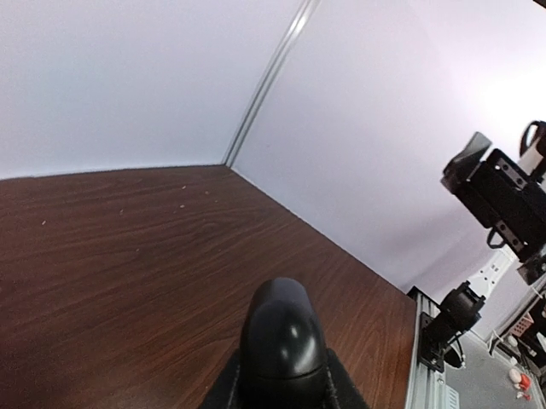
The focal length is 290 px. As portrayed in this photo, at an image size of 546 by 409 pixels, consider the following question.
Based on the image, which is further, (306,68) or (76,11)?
(306,68)

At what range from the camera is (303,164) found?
0.840 meters

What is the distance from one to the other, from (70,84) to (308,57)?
655mm

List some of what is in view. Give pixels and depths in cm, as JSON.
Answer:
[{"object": "glossy black oval charging case", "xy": [282, 331], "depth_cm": 6.8}]

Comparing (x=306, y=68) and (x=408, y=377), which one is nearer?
(x=408, y=377)

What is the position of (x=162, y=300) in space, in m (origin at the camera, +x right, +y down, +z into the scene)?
(-0.152, 0.112, 0.337)

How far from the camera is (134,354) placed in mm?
252

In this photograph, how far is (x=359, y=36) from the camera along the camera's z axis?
2.300ft

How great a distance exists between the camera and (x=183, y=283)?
0.385 metres

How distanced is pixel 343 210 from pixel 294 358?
0.764 m

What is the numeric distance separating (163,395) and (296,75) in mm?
850

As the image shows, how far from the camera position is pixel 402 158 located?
2.331 feet

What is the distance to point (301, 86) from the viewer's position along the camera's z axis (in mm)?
805

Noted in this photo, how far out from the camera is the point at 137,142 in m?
0.590

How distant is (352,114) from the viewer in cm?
75.3

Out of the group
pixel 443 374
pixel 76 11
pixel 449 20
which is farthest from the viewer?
pixel 449 20

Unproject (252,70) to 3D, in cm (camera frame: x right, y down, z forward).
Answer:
(-8.3, -42.0, 76.9)

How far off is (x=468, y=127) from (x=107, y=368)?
0.857 meters
